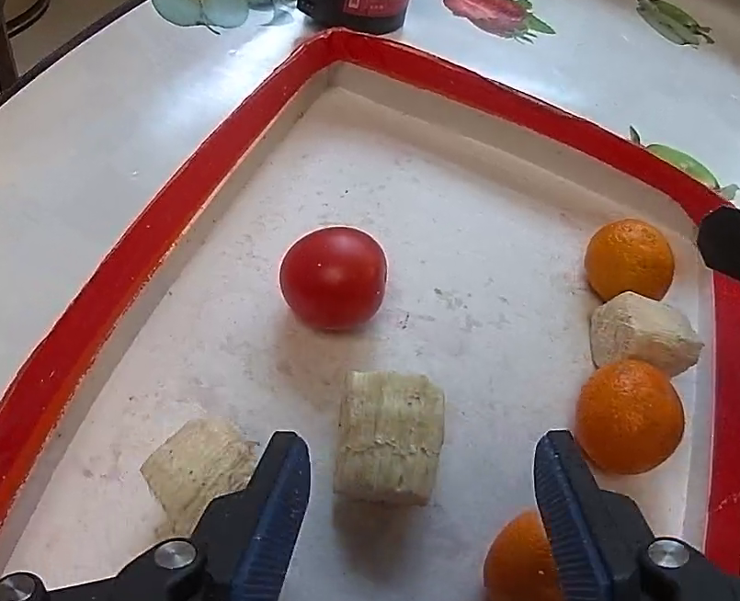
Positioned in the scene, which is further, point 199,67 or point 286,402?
point 199,67

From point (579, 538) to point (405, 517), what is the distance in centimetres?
7.8

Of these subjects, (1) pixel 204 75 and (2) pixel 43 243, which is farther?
(1) pixel 204 75

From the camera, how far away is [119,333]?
16.6cm

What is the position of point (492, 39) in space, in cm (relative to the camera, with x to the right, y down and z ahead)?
(7.0, -15.6, 30.6)

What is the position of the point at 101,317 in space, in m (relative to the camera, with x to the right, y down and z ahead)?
(-0.078, 0.005, 0.152)

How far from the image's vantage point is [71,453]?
146 millimetres

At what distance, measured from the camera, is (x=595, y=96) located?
29.2 cm

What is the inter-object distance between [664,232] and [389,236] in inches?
5.16

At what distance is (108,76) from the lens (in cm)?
21.6

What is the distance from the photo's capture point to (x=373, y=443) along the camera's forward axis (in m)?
0.14

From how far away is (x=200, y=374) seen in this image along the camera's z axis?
167mm

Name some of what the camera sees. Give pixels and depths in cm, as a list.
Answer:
- ribbed beige chunk [388,451]: 13.9 cm
- tomato [332,278]: 16.4 cm
- red-rimmed white tray [156,249]: 17.0 cm

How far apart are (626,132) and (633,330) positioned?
16.1 cm

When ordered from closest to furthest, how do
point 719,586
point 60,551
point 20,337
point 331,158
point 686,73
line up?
1. point 719,586
2. point 60,551
3. point 20,337
4. point 331,158
5. point 686,73

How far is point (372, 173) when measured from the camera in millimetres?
223

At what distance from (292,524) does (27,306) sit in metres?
0.13

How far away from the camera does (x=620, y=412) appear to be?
15.1cm
